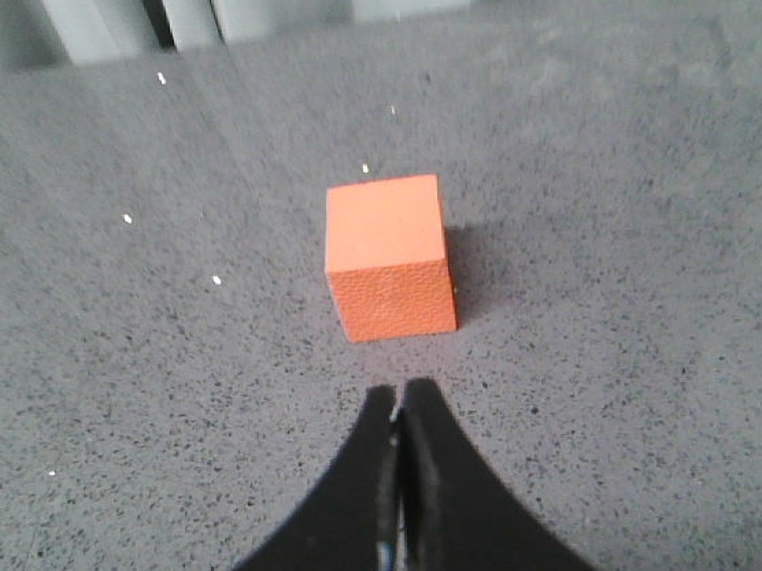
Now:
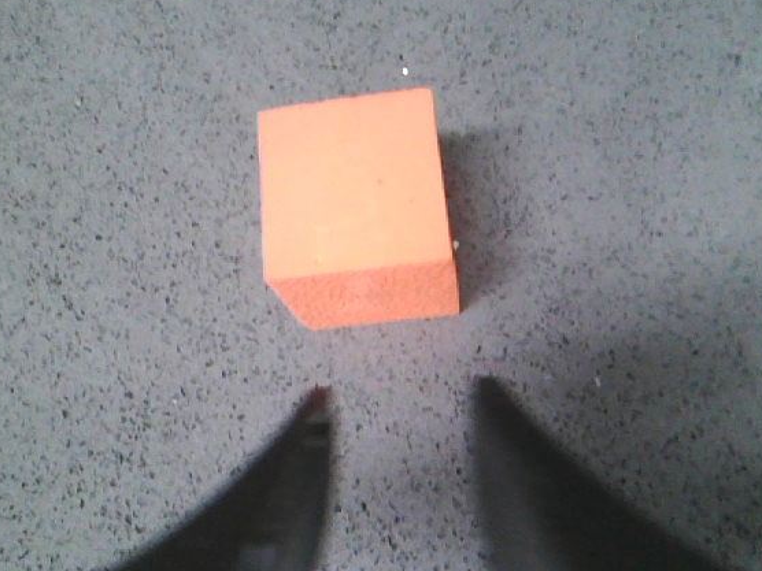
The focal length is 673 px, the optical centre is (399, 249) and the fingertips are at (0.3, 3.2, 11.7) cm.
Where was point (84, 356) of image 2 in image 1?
[188, 361]
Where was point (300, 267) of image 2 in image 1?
[349, 265]
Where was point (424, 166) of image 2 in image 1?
[429, 211]
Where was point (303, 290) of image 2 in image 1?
[349, 287]
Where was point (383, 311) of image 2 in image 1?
[402, 320]
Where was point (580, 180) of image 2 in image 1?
[543, 251]
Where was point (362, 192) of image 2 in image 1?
[389, 226]
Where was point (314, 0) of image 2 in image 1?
[365, 157]
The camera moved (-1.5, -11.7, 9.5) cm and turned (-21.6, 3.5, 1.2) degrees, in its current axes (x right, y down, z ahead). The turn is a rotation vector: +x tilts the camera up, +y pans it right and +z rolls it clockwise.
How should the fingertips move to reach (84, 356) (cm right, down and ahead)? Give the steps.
Match in image 1: (188, 361)
Lens distortion: small
Corrected for the turn = (188, 361) rotated by (21.6, -3.5, -1.2) degrees = (139, 109)
Parallax in y = 109 - 356 = -247 px
Pixels from centre = 109 - 249 = -140 px
Depth = (focal length * move down - pixels from centre * move ahead) / parallax = (673 * (-11.7) - (-140) * 9.5) / (-247) = (-7874.1 - (-1330)) / (-247) = -6544.1 / (-247) = 26.5 cm
Right of the camera = (x - centre x) * depth / focal length = (84 - 399) * 26.5 / 673 = -12.4 cm
Down from the camera = (y - centre y) * depth / focal length = (356 - 249) * 26.5 / 673 = 4.2 cm
From the fingertips = (right, down, depth) - fingertips = (-12.4, 4.2, 26.5) - (0.3, 3.2, 11.7) = (-12.7, 1.0, 14.8) cm
Is that point where the fingertips would close? no
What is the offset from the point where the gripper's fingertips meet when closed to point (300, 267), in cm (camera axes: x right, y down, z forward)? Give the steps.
Match in image 1: (349, 265)
Lens distortion: small
Corrected for the turn = (349, 265) rotated by (21.6, -3.5, -1.2) degrees = (300, 2)
Parallax in y = 2 - 267 = -265 px
Pixels from centre = 2 - 249 = -247 px
Depth = (focal length * move down - pixels from centre * move ahead) / parallax = (673 * (-11.7) - (-247) * 9.5) / (-265) = (-7874.1 - (-2346.5)) / (-265) = -5527.6 / (-265) = 20.9 cm
Right of the camera = (x - centre x) * depth / focal length = (300 - 399) * 20.9 / 673 = -3.1 cm
Down from the camera = (y - centre y) * depth / focal length = (267 - 249) * 20.9 / 673 = 0.6 cm
From the fingertips = (right, down, depth) - fingertips = (-3.1, 0.6, 20.9) - (0.3, 3.2, 11.7) = (-3.4, -2.6, 9.2) cm
Is that point where the fingertips would close? no
